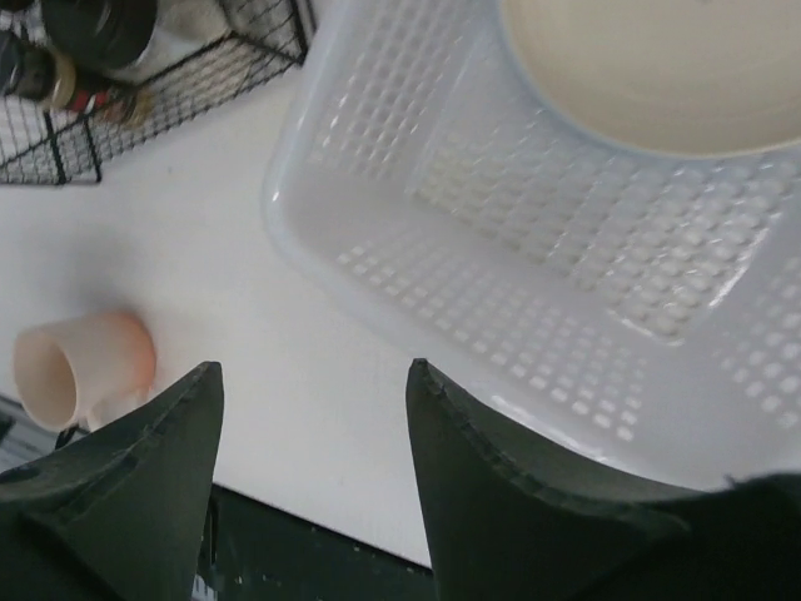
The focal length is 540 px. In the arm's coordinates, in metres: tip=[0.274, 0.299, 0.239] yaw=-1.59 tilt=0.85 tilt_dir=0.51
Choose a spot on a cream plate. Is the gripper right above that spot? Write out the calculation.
Cream plate: pixel (688, 78)
Spot straight below the gripper: (479, 286)
Gap right in the picture: about 0.092 m
Gap up in the picture: about 0.110 m
Picture right, in the arm's axes = (cos(yaw), sin(yaw)) = (cos(-1.59), sin(-1.59)) = (-0.019, -1.000)
Picture up, in the arm's axes = (-sin(yaw), cos(yaw)) = (1.000, -0.019)
Move = gap right * picture right + gap up * picture up = 0.092 * (-0.019, -1.000) + 0.110 * (1.000, -0.019) = (0.108, -0.094) m
New position = tip + move = (0.274, 0.299) + (0.108, -0.094) = (0.382, 0.205) m
Distance to move = sqrt(0.108^2 + (-0.094)^2) = 0.143 m
Lined up (within 0.02 m)? 0.143 >= 0.02, so no
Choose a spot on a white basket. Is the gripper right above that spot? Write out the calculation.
White basket: pixel (538, 253)
Spot straight below the gripper: (479, 286)
Gap right in the picture: about 0.026 m
Gap up in the picture: about 0.017 m
Picture right, in the arm's axes = (cos(yaw), sin(yaw)) = (cos(-1.59), sin(-1.59)) = (-0.019, -1.000)
Picture up, in the arm's axes = (-sin(yaw), cos(yaw)) = (1.000, -0.019)
Move = gap right * picture right + gap up * picture up = 0.026 * (-0.019, -1.000) + 0.017 * (1.000, -0.019) = (0.017, -0.026) m
New position = tip + move = (0.274, 0.299) + (0.017, -0.026) = (0.291, 0.273) m
Distance to move = sqrt(0.017^2 + (-0.026)^2) = 0.031 m
Lined up (within 0.02 m)? 0.031 >= 0.02, so no
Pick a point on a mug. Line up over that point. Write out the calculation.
Mug: pixel (85, 357)
Spot straight below the gripper: (479, 286)
Gap right in the picture: about -0.288 m
Gap up in the picture: about -0.070 m
Picture right, in the arm's axes = (cos(yaw), sin(yaw)) = (cos(-1.59), sin(-1.59)) = (-0.019, -1.000)
Picture up, in the arm's axes = (-sin(yaw), cos(yaw)) = (1.000, -0.019)
Move = gap right * picture right + gap up * picture up = -0.288 * (-0.019, -1.000) + (-0.070) * (1.000, -0.019) = (-0.065, 0.289) m
New position = tip + move = (0.274, 0.299) + (-0.065, 0.289) = (0.209, 0.588) m
Distance to move = sqrt((-0.065)^2 + 0.289^2) = 0.296 m
Lined up before the move (within 0.02 m)? 0.296 >= 0.02, so no
